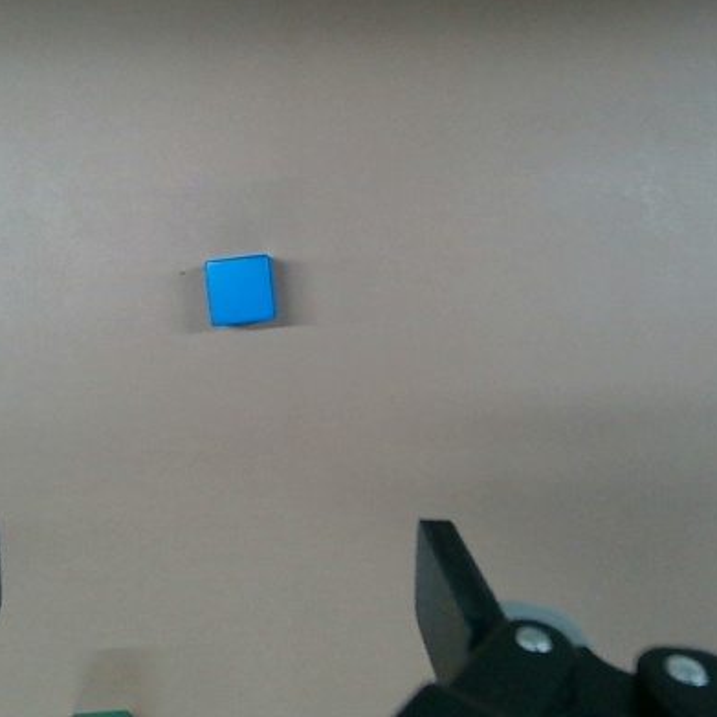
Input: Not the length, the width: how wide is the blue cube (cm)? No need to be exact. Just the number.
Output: 5
